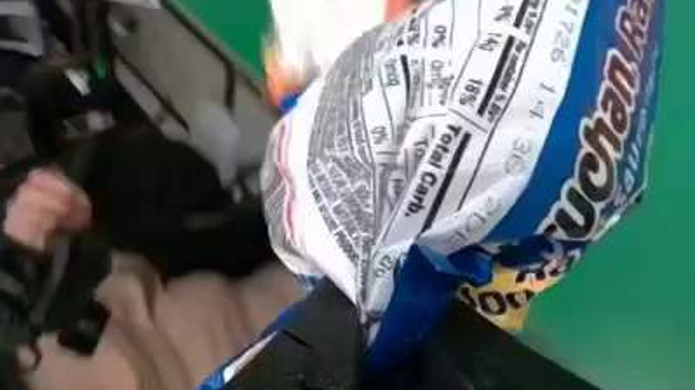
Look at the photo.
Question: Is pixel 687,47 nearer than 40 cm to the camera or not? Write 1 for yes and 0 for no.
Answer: 1

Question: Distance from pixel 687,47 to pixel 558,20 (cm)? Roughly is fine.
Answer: About 22 cm.

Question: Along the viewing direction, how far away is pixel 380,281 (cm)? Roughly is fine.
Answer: About 8 cm.

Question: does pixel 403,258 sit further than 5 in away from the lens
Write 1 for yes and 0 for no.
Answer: 0

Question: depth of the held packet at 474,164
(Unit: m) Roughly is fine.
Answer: About 0.09 m.

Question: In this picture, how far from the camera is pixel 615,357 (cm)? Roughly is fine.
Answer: About 38 cm.

